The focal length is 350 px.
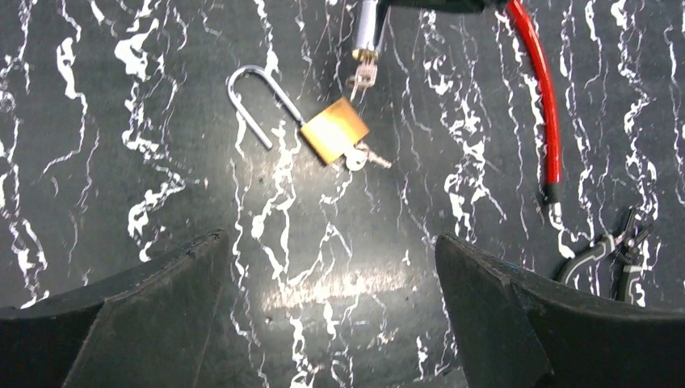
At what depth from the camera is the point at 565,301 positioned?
0.076 m

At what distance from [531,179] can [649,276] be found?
230mm

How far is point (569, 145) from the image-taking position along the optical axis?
1.443ft

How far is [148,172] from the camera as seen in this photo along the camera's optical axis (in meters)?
0.316

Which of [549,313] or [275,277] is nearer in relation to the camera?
[549,313]

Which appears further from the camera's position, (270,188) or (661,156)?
(661,156)

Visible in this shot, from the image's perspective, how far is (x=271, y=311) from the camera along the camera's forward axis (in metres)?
0.338

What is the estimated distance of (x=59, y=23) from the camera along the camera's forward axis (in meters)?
0.304

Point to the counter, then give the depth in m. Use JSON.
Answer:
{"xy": [121, 203], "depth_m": 0.310}

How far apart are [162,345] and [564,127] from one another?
49.9 centimetres

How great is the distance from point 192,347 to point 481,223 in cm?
35.9

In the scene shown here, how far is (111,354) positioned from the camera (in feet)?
0.240

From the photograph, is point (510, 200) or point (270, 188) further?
point (510, 200)

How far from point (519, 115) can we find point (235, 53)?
1.100 ft

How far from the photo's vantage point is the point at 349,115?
1.157 feet

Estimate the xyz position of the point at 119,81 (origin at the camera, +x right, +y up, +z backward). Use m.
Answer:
(-0.197, 0.105, -0.313)

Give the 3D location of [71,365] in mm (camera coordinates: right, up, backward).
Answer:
(-48, -30, -62)

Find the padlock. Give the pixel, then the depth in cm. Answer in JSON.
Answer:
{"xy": [334, 139], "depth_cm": 34.6}

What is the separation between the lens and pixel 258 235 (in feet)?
1.110
